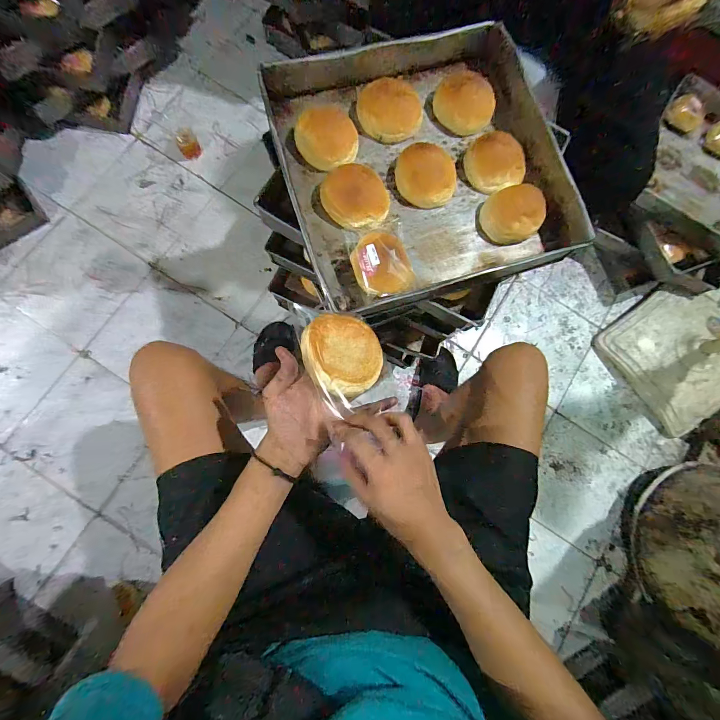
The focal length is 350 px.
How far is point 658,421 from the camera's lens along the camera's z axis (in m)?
1.078

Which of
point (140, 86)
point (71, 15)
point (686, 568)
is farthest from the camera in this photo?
point (140, 86)

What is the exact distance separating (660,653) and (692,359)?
2.656ft

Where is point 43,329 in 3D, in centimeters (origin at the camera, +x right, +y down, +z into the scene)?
(-92.4, -9.0, 101.5)

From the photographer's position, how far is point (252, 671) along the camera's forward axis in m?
0.325

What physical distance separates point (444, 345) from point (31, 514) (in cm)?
121.2

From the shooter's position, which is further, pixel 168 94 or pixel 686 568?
pixel 168 94

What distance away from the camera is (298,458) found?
15.20 inches

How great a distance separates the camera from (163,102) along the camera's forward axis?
121.4 centimetres

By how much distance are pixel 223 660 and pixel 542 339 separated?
43.97 inches

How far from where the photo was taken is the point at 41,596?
2.867 feet

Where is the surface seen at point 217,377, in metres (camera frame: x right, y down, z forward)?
(-0.244, 0.030, 0.596)

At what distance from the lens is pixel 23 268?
105.7 cm

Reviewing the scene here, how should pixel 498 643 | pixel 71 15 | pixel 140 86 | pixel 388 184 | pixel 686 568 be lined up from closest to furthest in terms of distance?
pixel 498 643, pixel 388 184, pixel 686 568, pixel 71 15, pixel 140 86

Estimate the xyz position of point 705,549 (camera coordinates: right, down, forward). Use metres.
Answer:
(0.785, 0.431, 0.792)

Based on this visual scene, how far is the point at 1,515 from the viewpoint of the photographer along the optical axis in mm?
909

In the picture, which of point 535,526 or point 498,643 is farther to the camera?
point 535,526

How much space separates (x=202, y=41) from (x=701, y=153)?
5.466 ft

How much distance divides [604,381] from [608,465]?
0.850ft

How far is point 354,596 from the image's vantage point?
402 mm

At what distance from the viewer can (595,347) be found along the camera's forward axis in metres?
1.118

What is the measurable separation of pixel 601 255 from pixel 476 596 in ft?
3.925

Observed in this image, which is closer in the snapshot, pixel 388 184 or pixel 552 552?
pixel 388 184
